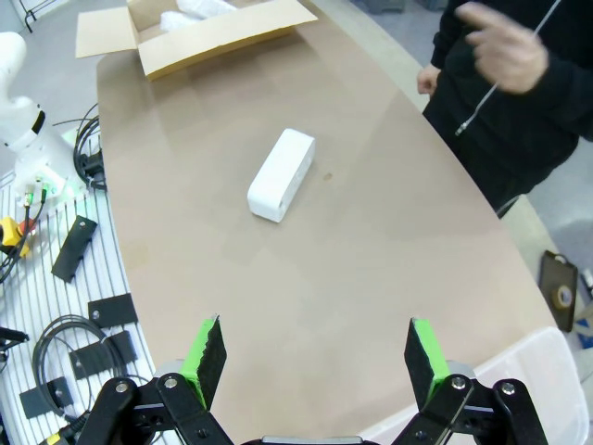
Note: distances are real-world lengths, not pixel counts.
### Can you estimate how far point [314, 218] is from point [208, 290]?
about 192 mm

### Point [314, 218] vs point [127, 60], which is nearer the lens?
point [314, 218]

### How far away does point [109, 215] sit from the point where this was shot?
about 671 mm

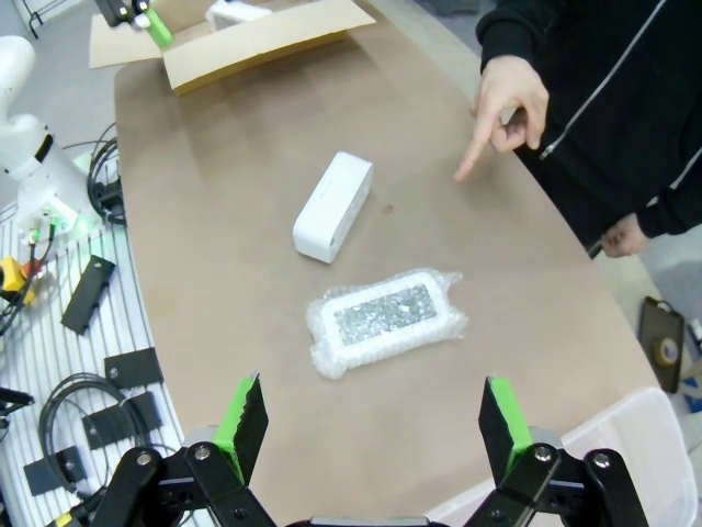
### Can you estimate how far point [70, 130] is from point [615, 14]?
about 2462 mm

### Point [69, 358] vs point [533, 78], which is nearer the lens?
point [533, 78]

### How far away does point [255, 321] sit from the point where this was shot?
about 477 mm

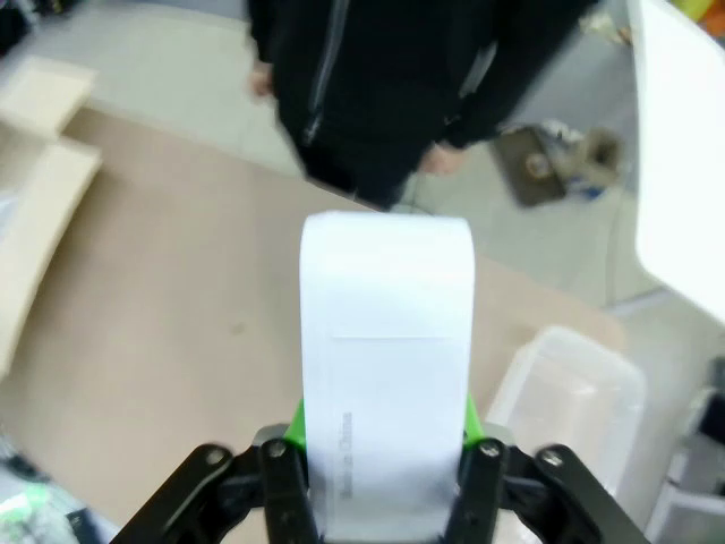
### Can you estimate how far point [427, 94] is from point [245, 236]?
about 332 mm

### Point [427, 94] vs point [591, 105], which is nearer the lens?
point [427, 94]

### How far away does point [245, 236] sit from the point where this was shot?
about 582 mm

